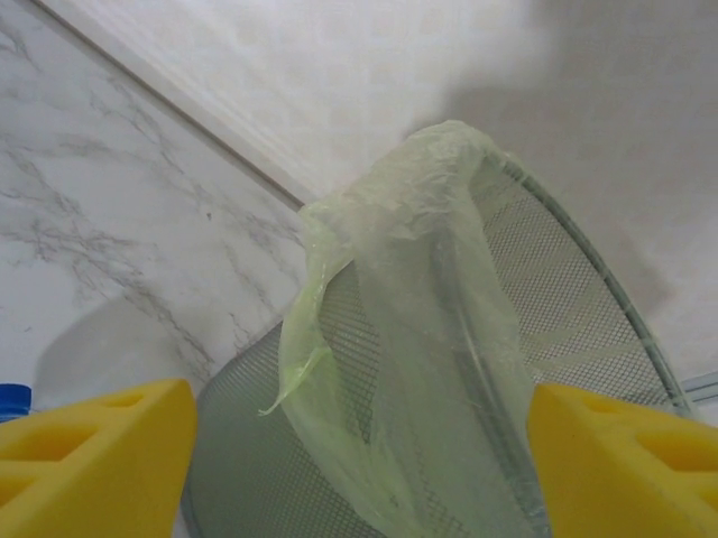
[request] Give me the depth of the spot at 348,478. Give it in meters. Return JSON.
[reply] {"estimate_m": 0.18}
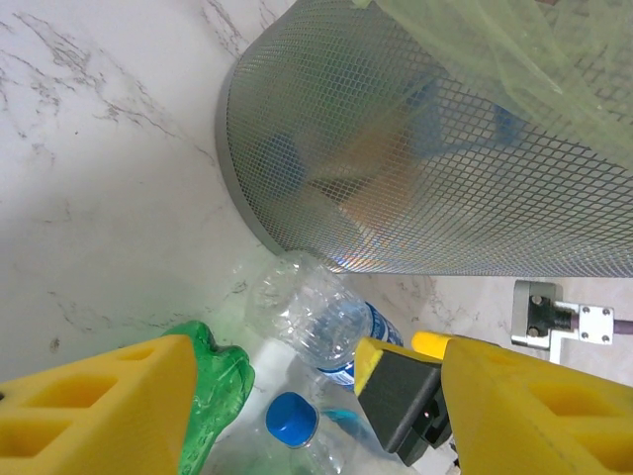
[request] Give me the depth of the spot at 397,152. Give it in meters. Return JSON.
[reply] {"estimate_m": 0.17}
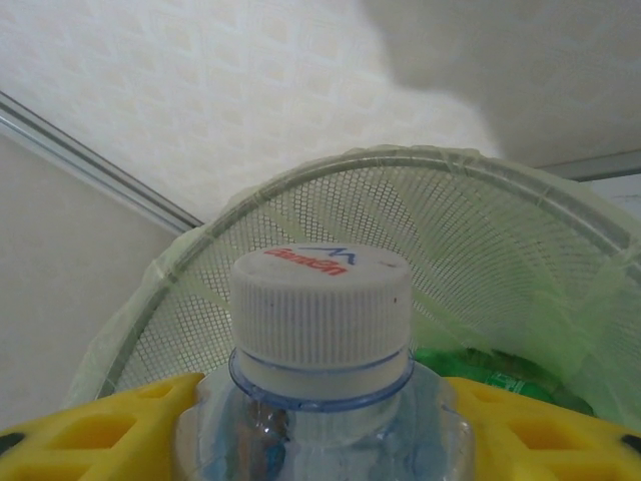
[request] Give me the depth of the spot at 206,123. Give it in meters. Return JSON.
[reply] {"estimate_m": 0.50}
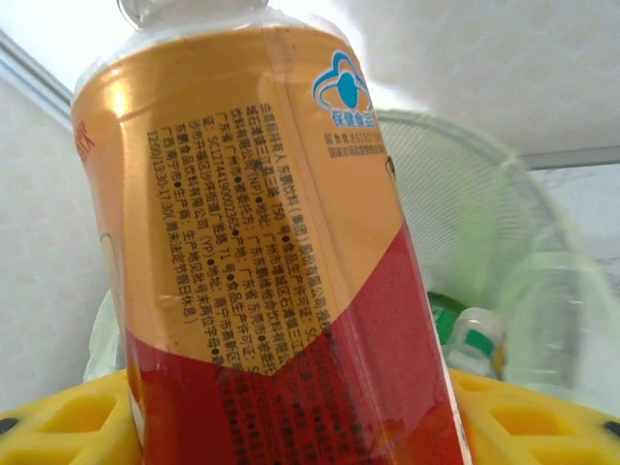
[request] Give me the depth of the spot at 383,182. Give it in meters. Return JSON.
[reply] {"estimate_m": 0.07}
